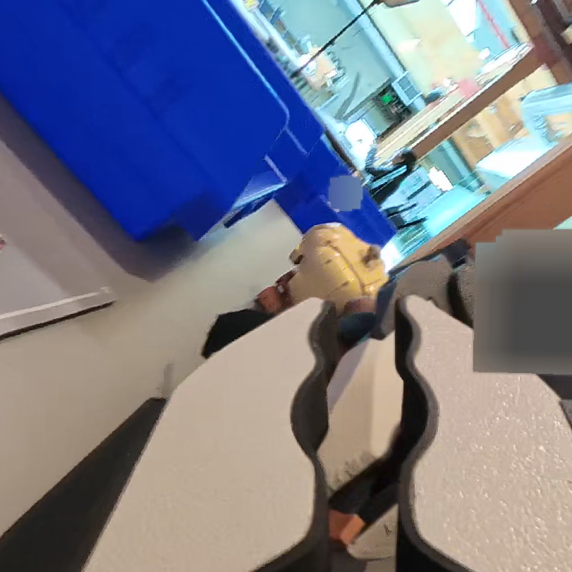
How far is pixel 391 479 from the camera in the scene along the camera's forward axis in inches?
6.13

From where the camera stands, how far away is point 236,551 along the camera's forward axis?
67 mm

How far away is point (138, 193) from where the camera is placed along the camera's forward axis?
29.9cm

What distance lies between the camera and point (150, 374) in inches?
9.33

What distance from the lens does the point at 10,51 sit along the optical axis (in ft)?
0.962

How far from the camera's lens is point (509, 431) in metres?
0.081
